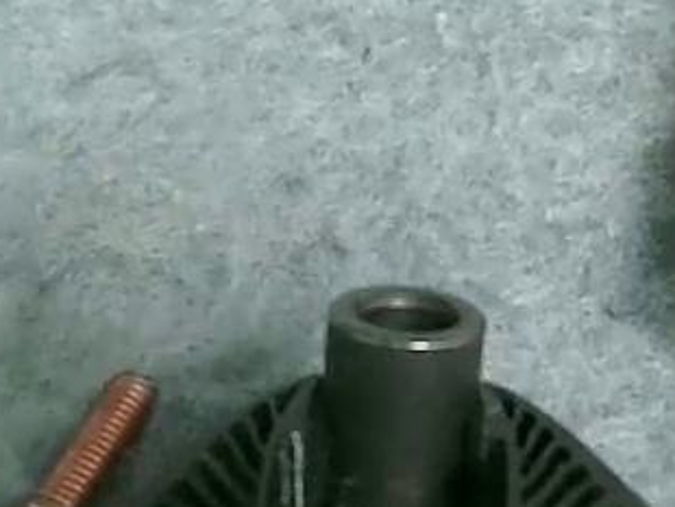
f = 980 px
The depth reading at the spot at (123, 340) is 0.195 metres.
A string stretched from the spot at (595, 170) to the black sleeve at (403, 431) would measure 0.094 metres.
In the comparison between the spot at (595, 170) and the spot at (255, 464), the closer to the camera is the spot at (255, 464).
